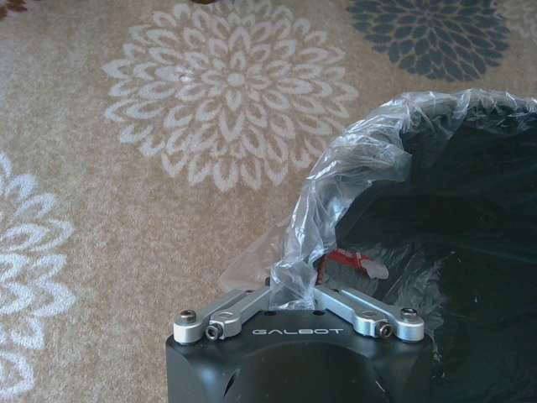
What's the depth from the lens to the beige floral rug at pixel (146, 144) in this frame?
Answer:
~21.1 inches
